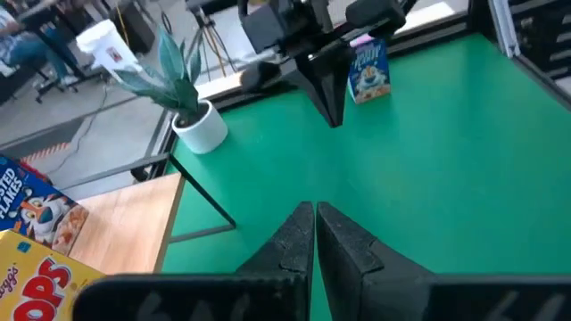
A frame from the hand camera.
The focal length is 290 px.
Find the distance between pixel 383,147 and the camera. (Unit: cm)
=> 48
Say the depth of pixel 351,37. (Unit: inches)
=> 11
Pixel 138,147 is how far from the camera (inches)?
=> 96
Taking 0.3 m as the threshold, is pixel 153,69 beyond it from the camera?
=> Yes.
